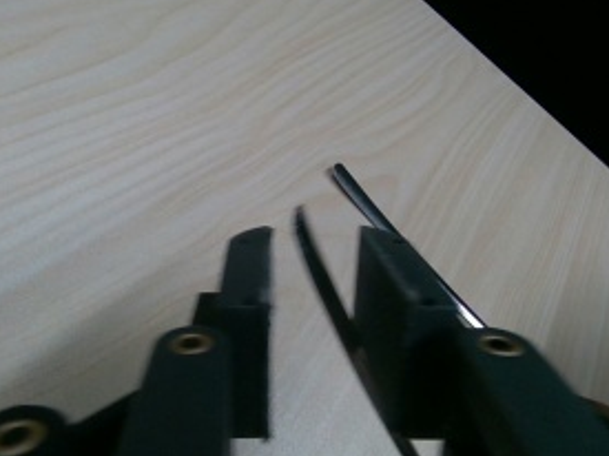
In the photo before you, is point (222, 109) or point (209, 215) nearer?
point (209, 215)

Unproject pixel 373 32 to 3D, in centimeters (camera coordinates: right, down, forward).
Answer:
(4.5, -13.0, 32.1)

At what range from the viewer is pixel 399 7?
36.6 cm

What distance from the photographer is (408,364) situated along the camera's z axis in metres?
0.078

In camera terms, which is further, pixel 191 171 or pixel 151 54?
pixel 151 54

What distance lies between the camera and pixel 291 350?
15.8 cm

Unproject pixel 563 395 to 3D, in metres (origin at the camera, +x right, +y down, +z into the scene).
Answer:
(0.031, 0.020, 0.060)

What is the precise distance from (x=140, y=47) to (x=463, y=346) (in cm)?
18.9

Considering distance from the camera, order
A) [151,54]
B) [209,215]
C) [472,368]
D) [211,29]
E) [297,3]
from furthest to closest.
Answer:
[297,3] > [211,29] > [151,54] > [209,215] > [472,368]

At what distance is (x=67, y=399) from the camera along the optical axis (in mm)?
117

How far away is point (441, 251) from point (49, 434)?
19.6 centimetres

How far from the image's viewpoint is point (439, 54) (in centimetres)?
35.2

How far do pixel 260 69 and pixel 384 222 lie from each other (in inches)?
3.83

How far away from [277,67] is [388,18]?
0.461 ft

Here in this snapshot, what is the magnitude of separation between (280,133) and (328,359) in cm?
10.4

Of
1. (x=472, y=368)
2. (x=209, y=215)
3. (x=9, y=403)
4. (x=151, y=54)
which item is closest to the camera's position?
(x=472, y=368)

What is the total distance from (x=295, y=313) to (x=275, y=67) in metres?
0.136

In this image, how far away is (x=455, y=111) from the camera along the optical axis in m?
0.313

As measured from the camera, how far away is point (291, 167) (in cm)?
20.8

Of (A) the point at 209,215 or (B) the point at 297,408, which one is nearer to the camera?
(B) the point at 297,408

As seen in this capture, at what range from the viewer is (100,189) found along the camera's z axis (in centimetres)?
15.5

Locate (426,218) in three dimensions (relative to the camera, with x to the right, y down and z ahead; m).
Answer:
(0.058, -0.005, 0.235)

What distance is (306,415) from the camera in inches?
5.82
